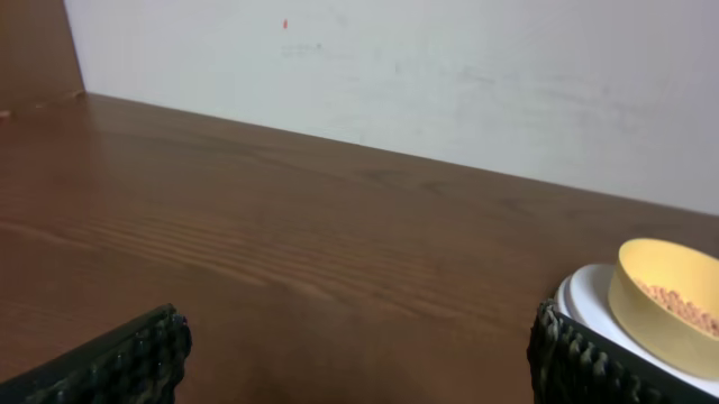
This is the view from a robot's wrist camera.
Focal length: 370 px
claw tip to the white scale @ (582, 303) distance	29.1 cm
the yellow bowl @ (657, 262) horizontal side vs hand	Right
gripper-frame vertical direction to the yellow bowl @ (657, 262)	Down
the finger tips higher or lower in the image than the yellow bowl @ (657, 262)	Lower
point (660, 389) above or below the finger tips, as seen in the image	Below
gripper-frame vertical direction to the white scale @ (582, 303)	Down
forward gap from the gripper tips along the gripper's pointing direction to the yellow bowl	20.2 cm
